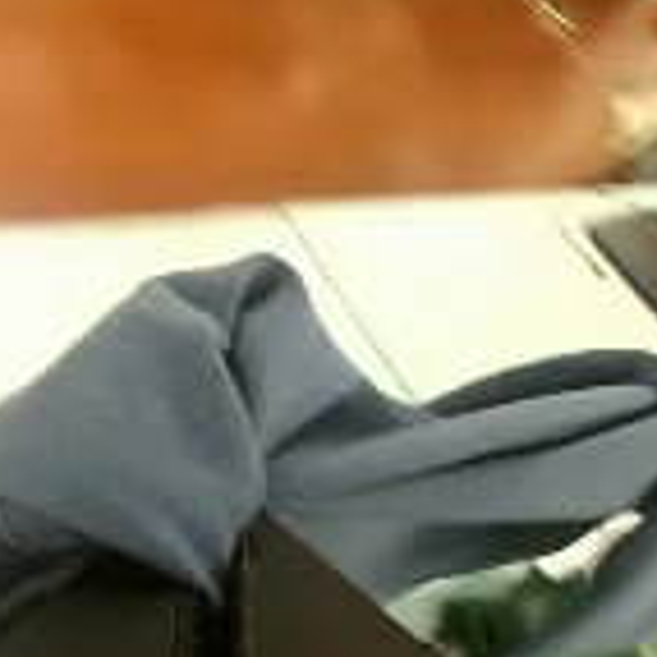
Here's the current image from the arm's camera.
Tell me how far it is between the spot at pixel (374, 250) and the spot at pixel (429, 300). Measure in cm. 8
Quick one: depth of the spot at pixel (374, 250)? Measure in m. 1.22
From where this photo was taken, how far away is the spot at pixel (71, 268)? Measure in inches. 36
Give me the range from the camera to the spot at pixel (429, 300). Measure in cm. 121
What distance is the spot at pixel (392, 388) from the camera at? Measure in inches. 42
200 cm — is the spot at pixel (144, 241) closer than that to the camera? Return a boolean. true
